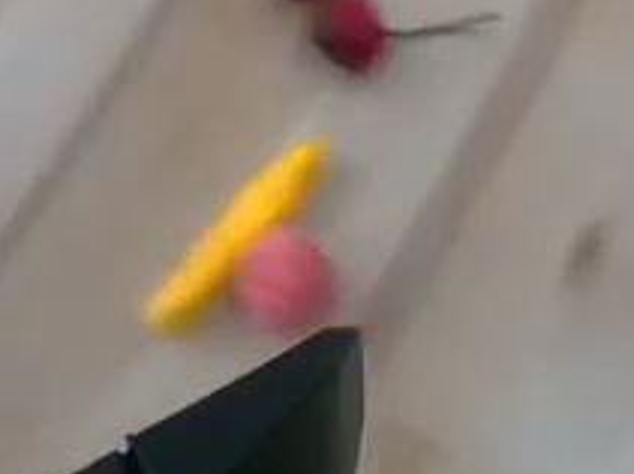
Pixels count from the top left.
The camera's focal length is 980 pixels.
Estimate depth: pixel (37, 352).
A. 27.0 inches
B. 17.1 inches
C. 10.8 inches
C. 10.8 inches
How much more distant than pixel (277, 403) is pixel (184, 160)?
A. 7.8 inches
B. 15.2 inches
A. 7.8 inches
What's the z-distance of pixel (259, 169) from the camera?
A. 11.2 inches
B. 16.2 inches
A. 11.2 inches
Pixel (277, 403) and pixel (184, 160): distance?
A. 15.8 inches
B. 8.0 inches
B. 8.0 inches
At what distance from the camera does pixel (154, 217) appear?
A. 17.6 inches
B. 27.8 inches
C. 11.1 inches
C. 11.1 inches
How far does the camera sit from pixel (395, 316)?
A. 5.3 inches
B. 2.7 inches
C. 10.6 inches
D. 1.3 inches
C. 10.6 inches
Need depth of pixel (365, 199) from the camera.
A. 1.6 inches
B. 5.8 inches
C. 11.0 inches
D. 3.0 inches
C. 11.0 inches
